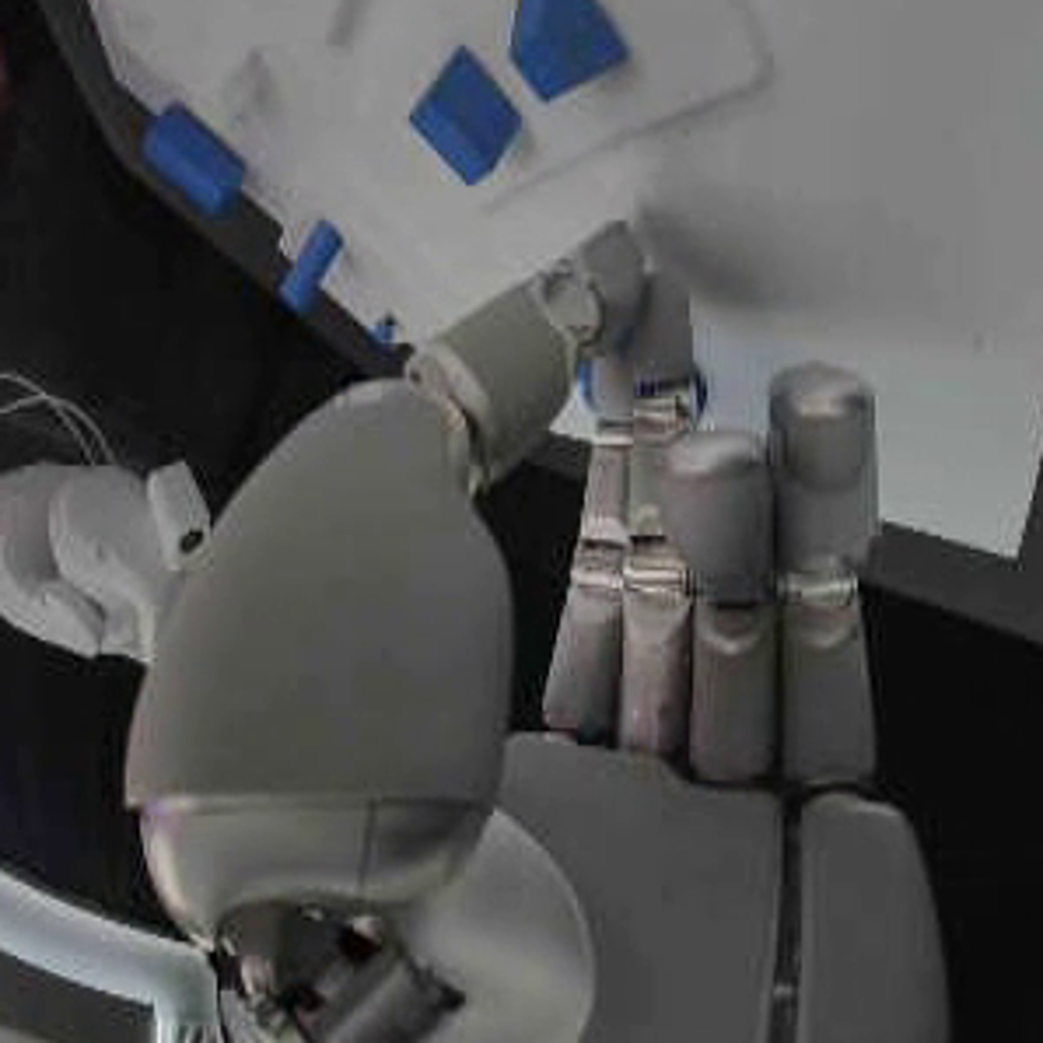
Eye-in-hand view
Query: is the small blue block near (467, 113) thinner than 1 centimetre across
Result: no
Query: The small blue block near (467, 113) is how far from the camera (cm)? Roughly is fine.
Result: 10 centimetres
